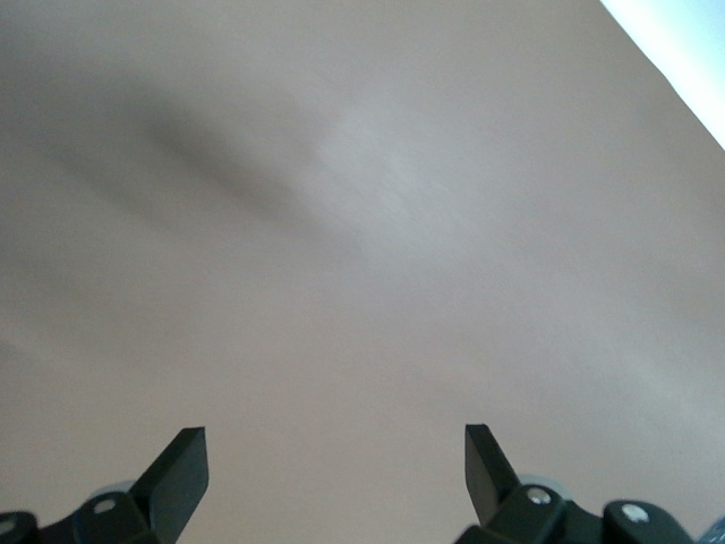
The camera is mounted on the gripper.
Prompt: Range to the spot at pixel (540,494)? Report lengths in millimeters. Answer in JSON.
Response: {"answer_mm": 102}

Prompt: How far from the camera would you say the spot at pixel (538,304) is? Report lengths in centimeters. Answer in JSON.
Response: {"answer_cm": 48.6}

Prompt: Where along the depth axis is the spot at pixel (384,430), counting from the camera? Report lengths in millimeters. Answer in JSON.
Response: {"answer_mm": 511}

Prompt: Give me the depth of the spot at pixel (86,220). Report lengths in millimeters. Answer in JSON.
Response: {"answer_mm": 399}

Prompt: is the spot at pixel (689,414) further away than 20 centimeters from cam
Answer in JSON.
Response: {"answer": true}

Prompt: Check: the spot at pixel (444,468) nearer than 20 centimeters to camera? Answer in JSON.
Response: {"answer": false}

